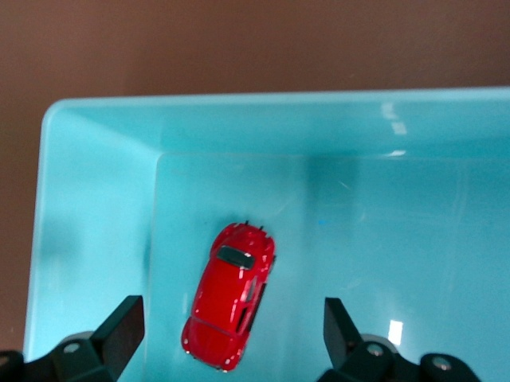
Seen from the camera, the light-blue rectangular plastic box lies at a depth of 25.4 centimeters.
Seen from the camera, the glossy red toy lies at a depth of 21.9 centimeters.
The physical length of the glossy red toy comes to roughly 10.4 centimeters.
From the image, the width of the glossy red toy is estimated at 4.6 centimeters.
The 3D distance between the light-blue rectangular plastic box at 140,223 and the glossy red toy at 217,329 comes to 10.5 centimeters.
